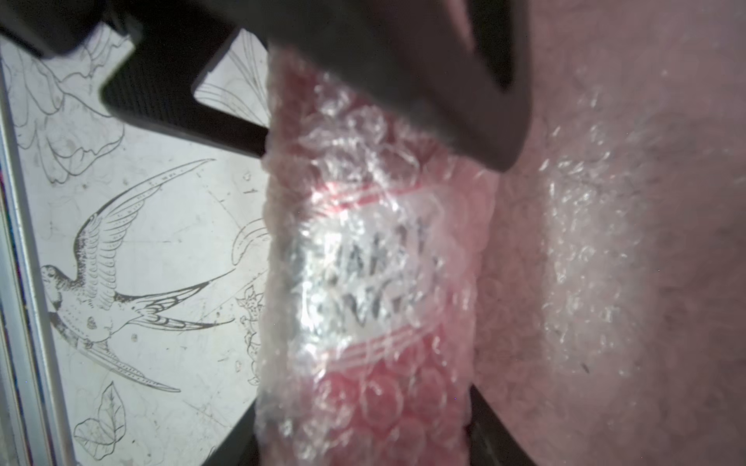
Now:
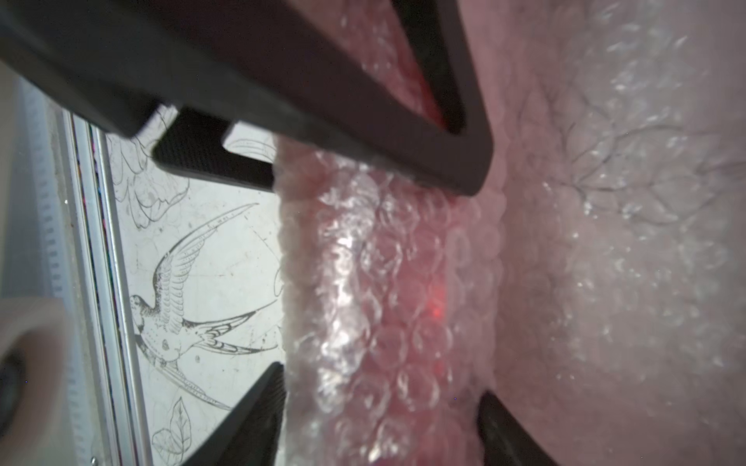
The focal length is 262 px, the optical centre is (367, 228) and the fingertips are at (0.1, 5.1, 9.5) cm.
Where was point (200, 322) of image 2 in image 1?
[138, 295]
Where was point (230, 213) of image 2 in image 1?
[179, 168]
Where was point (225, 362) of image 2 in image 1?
[170, 339]
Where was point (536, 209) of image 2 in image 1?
[523, 191]
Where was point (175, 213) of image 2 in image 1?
[105, 167]
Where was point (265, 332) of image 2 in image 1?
[221, 305]
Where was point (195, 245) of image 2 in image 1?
[132, 205]
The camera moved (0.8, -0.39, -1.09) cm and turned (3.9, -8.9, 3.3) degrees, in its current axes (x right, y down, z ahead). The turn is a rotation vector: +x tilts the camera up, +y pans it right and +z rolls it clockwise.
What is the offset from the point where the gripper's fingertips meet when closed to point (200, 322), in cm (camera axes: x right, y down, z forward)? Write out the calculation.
In image 1: (138, 295)
Lens distortion: small
Corrected for the turn = (138, 295) rotated by (-3.9, 8.9, -3.3) degrees = (202, 317)
Shift in y = 317 − 322 = -5 px, too small to triangulate
Estimated depth ≈ 18.3 cm
Right of the camera ≈ -11.7 cm
Down from the camera ≈ 6.1 cm
Offset = (right, down, depth) − fingertips = (-11.7, 6.1, 18.3) − (0.1, 5.1, 9.5) = (-11.8, 1.0, 8.8) cm
Would closing now pinch that exact spot? no
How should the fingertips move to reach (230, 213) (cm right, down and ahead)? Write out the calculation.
In image 1: (179, 168)
Lens distortion: small, but non-square pixels can throw off triangulation
Estimated depth ≈ 16.3 cm
Right of the camera = (x − centre x) × depth / focal length = (230 − 367) × 16.3 / 262 = -8.5 cm
Down from the camera = (y − centre y) × depth / focal length = (213 − 228) × 16.3 / 262 = -0.9 cm
Offset = (right, down, depth) − fingertips = (-8.5, -0.9, 16.3) − (0.1, 5.1, 9.5) = (-8.6, -6.0, 6.8) cm
Would closing now pinch that exact spot? no
